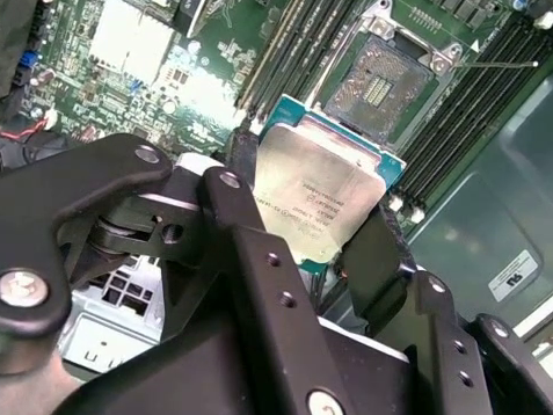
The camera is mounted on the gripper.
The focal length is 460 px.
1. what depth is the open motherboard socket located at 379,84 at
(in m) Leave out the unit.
0.314
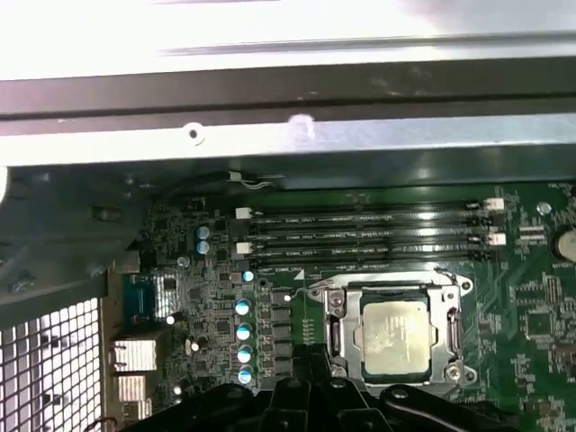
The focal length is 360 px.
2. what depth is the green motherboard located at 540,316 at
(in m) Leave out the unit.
0.222
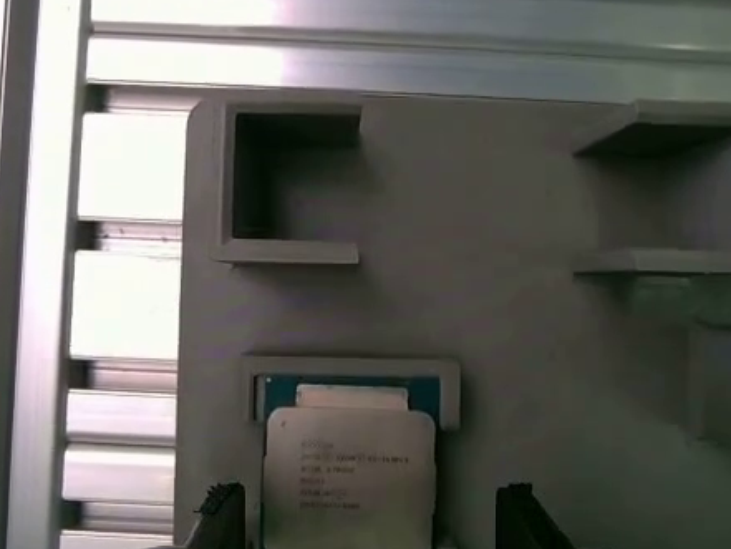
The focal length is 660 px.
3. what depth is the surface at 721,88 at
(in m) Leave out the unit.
0.195
